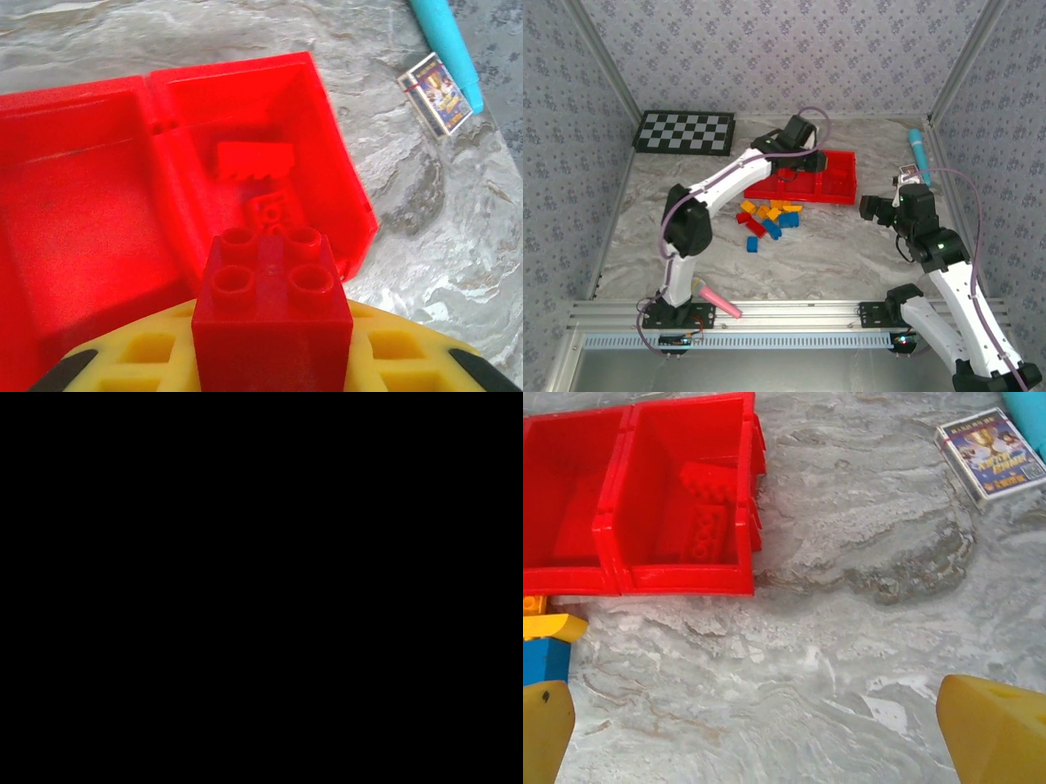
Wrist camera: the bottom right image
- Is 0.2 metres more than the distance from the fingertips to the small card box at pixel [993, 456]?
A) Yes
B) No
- B) No
